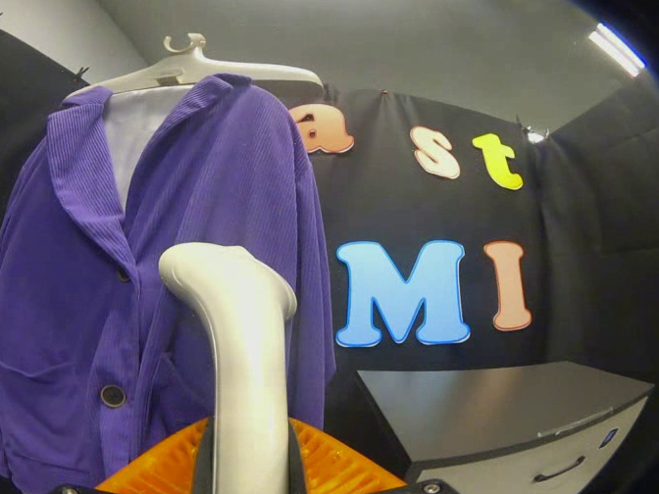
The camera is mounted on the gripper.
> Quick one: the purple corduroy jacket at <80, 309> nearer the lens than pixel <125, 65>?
yep
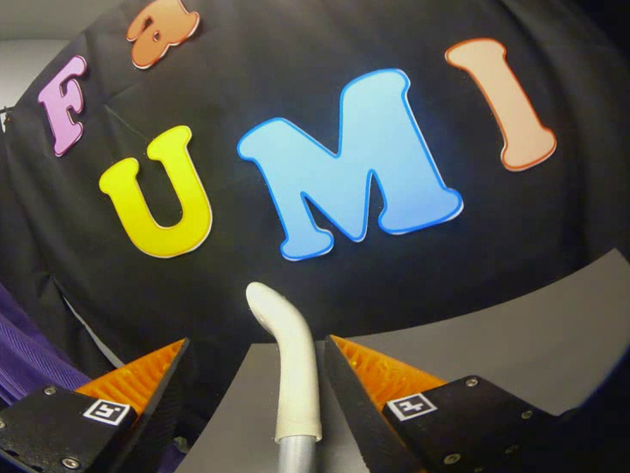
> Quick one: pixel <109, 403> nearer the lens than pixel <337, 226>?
yep
